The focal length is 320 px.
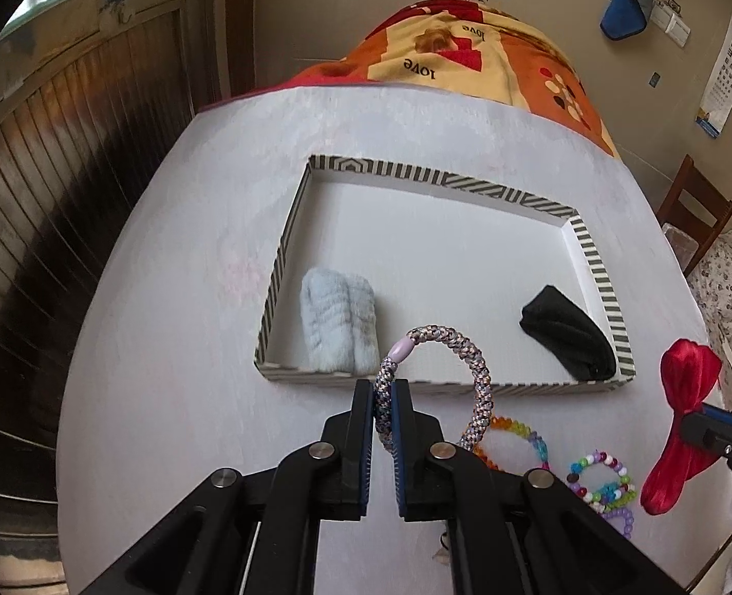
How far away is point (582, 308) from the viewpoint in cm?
29.0

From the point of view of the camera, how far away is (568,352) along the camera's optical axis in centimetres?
23.9

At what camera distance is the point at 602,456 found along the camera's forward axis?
0.656 feet

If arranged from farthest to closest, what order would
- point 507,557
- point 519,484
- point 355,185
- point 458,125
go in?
point 458,125 → point 355,185 → point 519,484 → point 507,557

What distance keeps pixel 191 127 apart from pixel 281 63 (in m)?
0.409

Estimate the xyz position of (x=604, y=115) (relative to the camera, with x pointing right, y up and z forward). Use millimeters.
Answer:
(646, 514, 577)

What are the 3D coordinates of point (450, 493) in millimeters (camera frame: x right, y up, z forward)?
(21, -50, 67)

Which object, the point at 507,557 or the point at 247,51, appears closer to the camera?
the point at 507,557

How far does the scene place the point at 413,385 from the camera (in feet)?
0.655

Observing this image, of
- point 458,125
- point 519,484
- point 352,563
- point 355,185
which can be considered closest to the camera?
point 519,484

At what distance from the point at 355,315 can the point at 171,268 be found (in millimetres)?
184

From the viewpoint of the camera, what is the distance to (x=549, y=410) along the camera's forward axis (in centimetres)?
22.7

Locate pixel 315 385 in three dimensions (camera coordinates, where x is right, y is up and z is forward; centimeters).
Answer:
(-3.6, -6.1, 21.3)

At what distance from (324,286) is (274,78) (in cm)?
71.9

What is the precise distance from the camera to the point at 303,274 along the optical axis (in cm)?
26.5

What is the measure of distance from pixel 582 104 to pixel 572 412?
62.8cm

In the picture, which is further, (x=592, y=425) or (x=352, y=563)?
(x=592, y=425)

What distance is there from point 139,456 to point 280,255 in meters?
0.194

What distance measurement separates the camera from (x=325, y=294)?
0.212 metres

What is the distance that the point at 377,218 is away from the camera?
0.311 m

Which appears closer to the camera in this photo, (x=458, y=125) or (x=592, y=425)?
(x=592, y=425)

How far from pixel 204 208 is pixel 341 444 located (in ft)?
0.985

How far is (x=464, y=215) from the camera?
1.092ft
